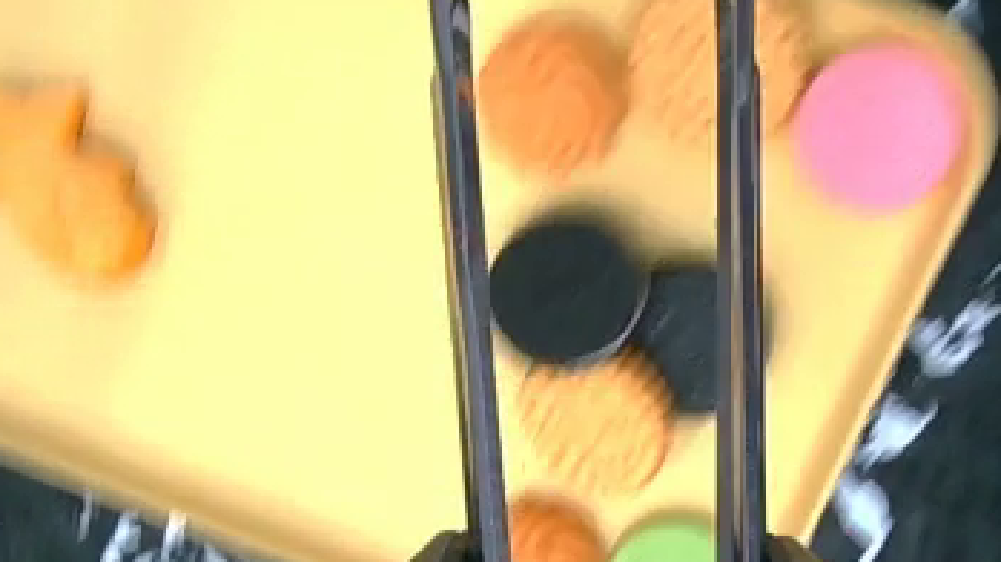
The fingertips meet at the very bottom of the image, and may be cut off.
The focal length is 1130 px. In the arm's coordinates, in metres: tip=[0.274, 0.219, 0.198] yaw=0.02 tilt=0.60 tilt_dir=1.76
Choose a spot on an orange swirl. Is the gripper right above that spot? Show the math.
Orange swirl: at (549, 84)
Going straight down, the gripper lands at: (693, 307)
Error right in the image ≈ -0.039 m
Error up in the image ≈ 0.060 m
Image right, in the arm's axes = (cos(yaw), sin(yaw)) = (cos(0.02), sin(0.02)) = (1.000, 0.020)
Image up, in the arm's axes = (-sin(yaw), cos(yaw)) = (-0.020, 1.000)
Move = error right × image right + error up × image up = -0.039 × (1.000, 0.020) + 0.060 × (-0.020, 1.000) = (-0.040, 0.059) m
Target = tip + move = (0.274, 0.219) + (-0.040, 0.059) = (0.234, 0.278) m
Distance to move = √((-0.040)² + 0.059²) = 0.071 m
Lined up (within 0.02 m)? 0.071 ≥ 0.02, so no
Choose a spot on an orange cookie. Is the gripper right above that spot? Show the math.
Orange cookie: at (600, 425)
Going straight down, the gripper lands at: (693, 307)
Error right in the image ≈ -0.027 m
Error up in the image ≈ -0.034 m
Image right, in the arm's axes = (cos(yaw), sin(yaw)) = (cos(0.02), sin(0.02)) = (1.000, 0.020)
Image up, in the arm's axes = (-sin(yaw), cos(yaw)) = (-0.020, 1.000)
Move = error right × image right + error up × image up = -0.027 × (1.000, 0.020) + (-0.034) × (-0.020, 1.000) = (-0.026, -0.035) m
Target = tip + move = (0.274, 0.219) + (-0.026, -0.035) = (0.248, 0.184) m
Distance to move = √((-0.026)² + (-0.035)²) = 0.044 m
Lined up (within 0.02 m)? 0.044 ≥ 0.02, so no
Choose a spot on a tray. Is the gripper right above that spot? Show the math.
Tray: at (256, 391)
Going straight down, the gripper lands at: (693, 307)
Error right in the image ≈ -0.138 m
Error up in the image ≈ -0.031 m
Image right, in the arm's axes = (cos(yaw), sin(yaw)) = (cos(0.02), sin(0.02)) = (1.000, 0.020)
Image up, in the arm's axes = (-sin(yaw), cos(yaw)) = (-0.020, 1.000)
Move = error right × image right + error up × image up = -0.138 × (1.000, 0.020) + (-0.031) × (-0.020, 1.000) = (-0.137, -0.034) m
Target = tip + move = (0.274, 0.219) + (-0.137, -0.034) = (0.137, 0.185) m
Distance to move = √((-0.137)² + (-0.034)²) = 0.141 m
Lined up (within 0.02 m)? 0.141 ≥ 0.02, so no
